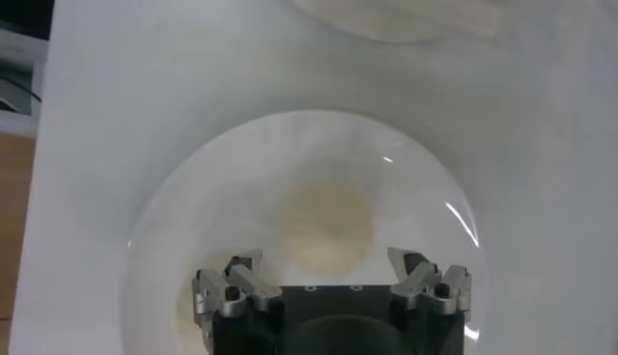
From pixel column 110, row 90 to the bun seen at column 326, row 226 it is two hundred ten millimetres.
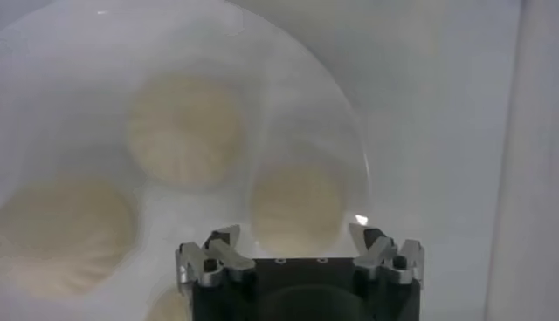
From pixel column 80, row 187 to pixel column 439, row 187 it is three hundred thirty millimetres.
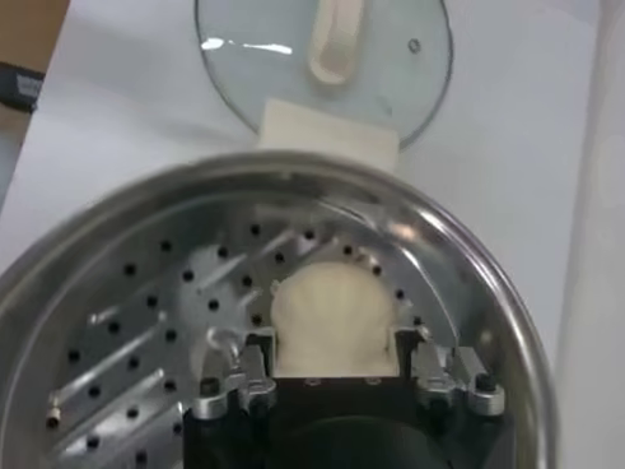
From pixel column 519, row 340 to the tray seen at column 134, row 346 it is two hundred thirty millimetres.
